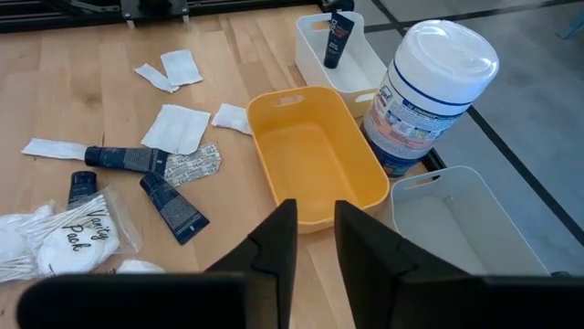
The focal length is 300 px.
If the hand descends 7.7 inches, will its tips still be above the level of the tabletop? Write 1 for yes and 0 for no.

1

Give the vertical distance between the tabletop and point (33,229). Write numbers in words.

one inch

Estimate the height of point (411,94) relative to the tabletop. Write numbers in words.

seven inches

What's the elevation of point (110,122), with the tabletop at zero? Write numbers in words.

zero inches

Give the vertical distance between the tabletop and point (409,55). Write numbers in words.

eight inches

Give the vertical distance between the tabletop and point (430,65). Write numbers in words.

eight inches

